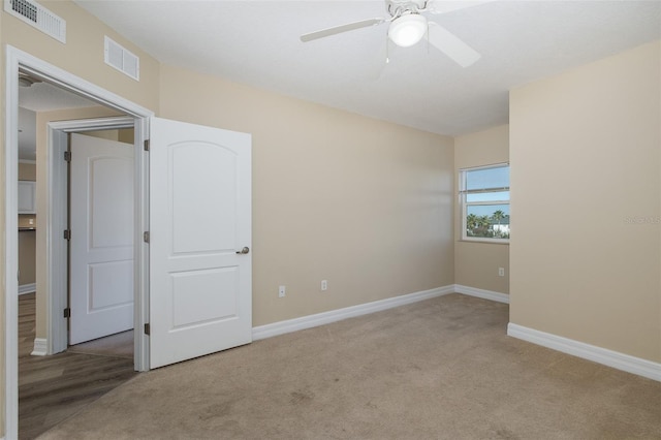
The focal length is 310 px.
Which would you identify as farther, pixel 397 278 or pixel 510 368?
pixel 397 278

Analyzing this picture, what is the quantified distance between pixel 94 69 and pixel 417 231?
402 cm

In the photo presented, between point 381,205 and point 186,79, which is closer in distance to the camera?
point 186,79

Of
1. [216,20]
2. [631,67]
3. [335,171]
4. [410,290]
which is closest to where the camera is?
[216,20]

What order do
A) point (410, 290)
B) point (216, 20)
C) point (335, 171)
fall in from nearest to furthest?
point (216, 20), point (335, 171), point (410, 290)

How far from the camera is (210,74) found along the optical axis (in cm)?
294

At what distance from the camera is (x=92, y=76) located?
6.76ft

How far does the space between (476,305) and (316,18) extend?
403 centimetres

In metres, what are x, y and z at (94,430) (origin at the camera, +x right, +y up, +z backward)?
(-1.38, -1.23, -1.84)

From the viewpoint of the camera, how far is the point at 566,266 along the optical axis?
291 cm

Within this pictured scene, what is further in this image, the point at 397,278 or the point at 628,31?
the point at 397,278

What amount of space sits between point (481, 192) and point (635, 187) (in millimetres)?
2409

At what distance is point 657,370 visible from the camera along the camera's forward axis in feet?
7.86

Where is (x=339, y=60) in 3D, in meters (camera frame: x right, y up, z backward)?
(0.07, 1.33, -2.63)

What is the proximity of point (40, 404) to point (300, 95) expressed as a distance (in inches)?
131

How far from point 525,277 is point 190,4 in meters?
3.67

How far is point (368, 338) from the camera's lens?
324 cm

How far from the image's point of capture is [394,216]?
173 inches

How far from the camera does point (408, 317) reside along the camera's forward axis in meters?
3.88

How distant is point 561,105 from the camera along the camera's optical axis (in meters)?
2.91

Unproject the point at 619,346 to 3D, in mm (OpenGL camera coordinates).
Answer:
(2382, -1044, -2598)

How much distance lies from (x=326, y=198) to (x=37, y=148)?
289 cm

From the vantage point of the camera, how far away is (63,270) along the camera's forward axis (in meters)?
3.02
